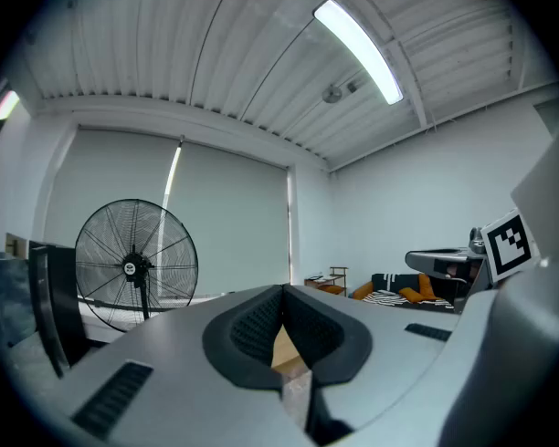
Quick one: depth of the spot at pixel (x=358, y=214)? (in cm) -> 252.1 cm
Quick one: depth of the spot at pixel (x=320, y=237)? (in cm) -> 249.3 cm
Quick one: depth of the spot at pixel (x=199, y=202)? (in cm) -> 164.5 cm
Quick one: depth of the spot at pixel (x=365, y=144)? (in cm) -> 220.7 cm
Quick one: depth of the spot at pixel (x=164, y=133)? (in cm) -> 139.7 cm
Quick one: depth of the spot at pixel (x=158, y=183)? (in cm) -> 136.0 cm
